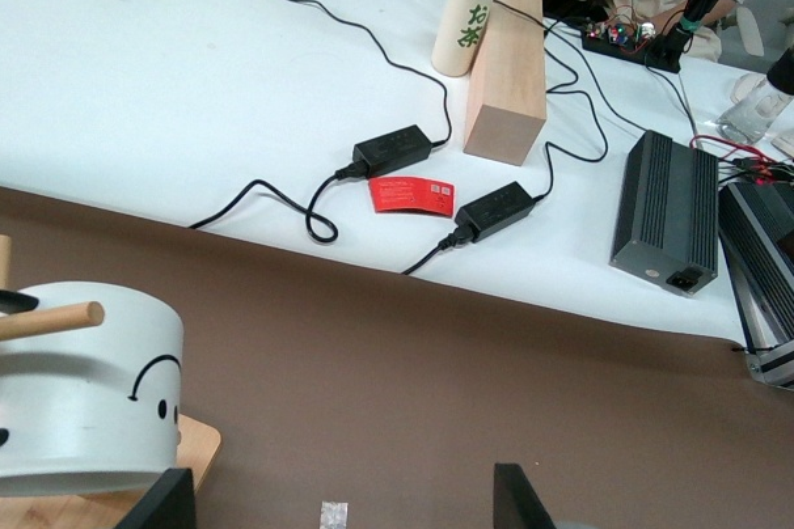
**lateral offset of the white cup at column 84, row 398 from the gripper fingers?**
11.5 cm to the left

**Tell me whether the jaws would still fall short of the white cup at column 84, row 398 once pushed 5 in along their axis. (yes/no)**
no

